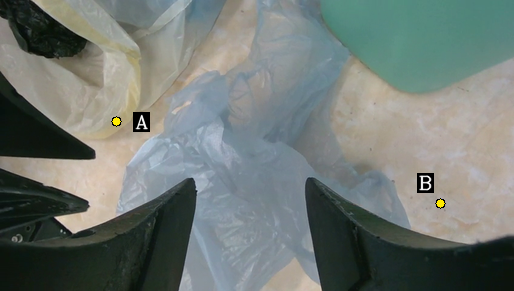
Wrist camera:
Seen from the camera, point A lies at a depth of 329 mm.
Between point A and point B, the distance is 395 mm.
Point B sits 287 mm from the camera.
